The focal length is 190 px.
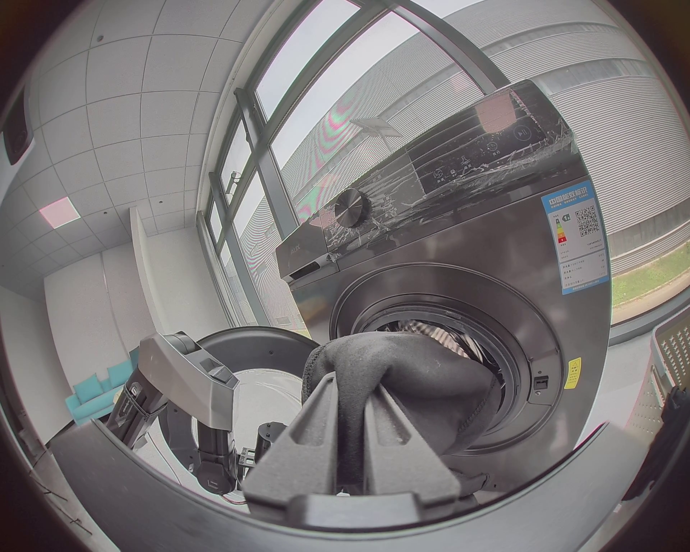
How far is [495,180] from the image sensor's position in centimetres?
14.8

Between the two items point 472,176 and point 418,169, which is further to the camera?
point 418,169

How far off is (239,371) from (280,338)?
0.349 feet

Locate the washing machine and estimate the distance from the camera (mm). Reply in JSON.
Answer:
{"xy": [467, 244], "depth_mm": 194}

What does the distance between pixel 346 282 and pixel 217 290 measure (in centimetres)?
382.6

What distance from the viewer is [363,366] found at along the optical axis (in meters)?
0.079

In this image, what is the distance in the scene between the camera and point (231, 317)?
306.3 cm

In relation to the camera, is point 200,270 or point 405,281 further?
point 200,270

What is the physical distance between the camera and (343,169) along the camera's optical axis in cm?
102.3

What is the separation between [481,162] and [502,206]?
0.051m

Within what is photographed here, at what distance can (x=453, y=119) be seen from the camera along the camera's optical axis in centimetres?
15.8

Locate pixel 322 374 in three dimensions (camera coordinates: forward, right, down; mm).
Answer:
(95, -13, 55)

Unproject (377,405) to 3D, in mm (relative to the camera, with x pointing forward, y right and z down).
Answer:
(66, 13, 52)

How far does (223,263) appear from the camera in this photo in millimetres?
3158

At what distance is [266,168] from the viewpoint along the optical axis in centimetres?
136.0

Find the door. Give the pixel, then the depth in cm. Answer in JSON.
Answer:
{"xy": [266, 353], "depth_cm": 34.1}

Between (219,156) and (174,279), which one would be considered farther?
(174,279)

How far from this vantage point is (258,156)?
4.405 feet

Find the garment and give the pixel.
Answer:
(410, 366)

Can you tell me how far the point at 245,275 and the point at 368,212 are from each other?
8.148ft
